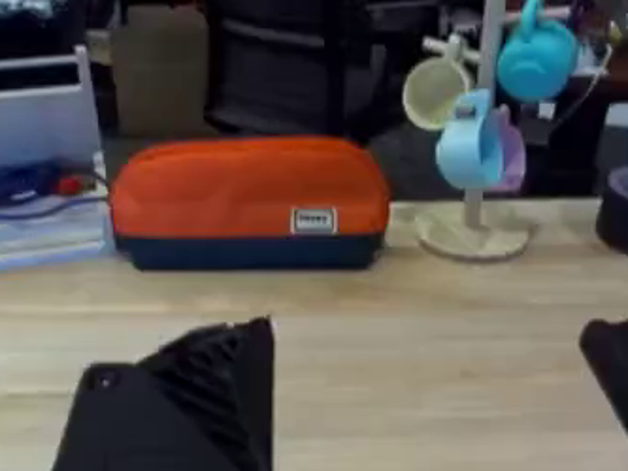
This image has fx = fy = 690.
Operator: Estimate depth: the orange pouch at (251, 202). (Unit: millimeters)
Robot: 558 millimeters from the camera.
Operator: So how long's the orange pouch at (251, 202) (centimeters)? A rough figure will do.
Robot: My estimate is 23 centimeters.
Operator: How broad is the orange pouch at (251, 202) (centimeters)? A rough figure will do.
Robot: I'd estimate 11 centimeters.
